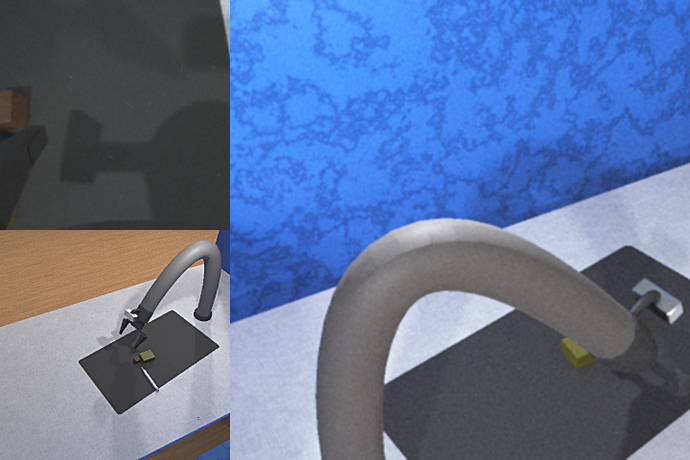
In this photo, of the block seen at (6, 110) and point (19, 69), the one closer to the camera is the block seen at (6, 110).
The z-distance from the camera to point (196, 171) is 6.0 inches.
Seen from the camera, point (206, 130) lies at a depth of 6.2 inches.
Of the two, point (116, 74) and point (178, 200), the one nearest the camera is point (178, 200).
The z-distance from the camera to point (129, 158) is 6.4 inches.
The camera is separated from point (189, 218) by 5.8 inches.
